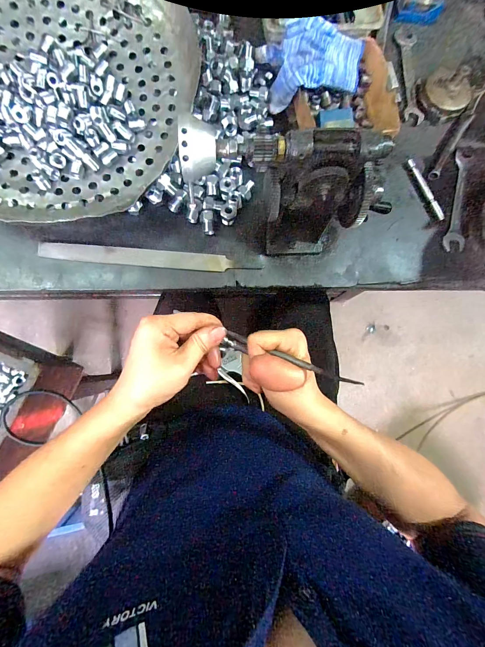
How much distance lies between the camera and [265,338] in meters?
0.275

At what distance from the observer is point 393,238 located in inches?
17.89

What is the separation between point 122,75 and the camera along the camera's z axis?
0.386 meters

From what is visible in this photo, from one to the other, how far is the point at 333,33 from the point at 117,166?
1.174 feet

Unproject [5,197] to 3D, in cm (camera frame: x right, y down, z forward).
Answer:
(-28.7, -15.3, 35.6)

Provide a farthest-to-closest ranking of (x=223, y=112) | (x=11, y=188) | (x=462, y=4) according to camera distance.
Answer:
1. (x=462, y=4)
2. (x=223, y=112)
3. (x=11, y=188)

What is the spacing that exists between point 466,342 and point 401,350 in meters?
0.252

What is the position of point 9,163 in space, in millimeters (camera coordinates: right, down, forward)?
(-287, -197, 362)

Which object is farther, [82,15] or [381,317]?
[381,317]

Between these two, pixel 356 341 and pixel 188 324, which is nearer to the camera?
pixel 188 324

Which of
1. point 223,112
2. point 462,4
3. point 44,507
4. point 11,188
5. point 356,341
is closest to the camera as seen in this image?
point 44,507

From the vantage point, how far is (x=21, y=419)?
17.20 inches

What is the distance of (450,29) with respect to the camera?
0.494 metres

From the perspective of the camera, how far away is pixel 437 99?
1.553 feet

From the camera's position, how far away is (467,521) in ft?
0.933

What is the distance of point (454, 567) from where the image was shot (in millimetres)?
284

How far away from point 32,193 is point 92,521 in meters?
0.469

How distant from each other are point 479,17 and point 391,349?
2.744ft

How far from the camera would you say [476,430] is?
3.442ft

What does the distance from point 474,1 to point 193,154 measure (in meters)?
0.669

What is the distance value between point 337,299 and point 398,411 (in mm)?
446

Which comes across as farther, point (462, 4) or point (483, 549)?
point (462, 4)

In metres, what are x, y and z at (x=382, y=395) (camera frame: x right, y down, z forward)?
(0.492, 0.252, 1.029)
